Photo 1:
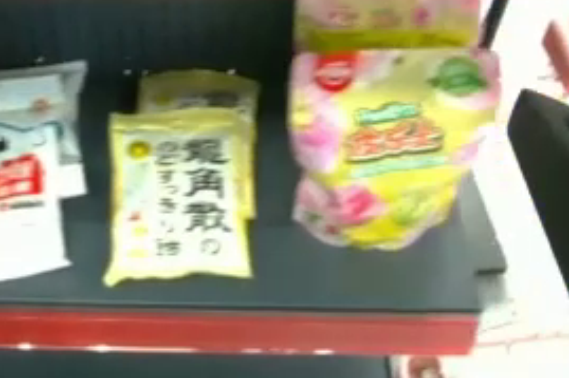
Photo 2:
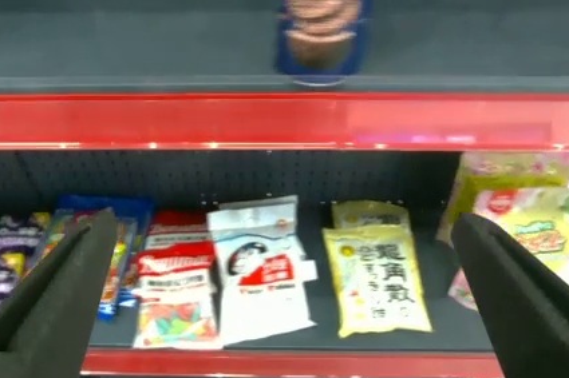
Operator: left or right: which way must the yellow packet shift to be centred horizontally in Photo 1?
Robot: right
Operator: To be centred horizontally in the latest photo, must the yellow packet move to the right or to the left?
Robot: left
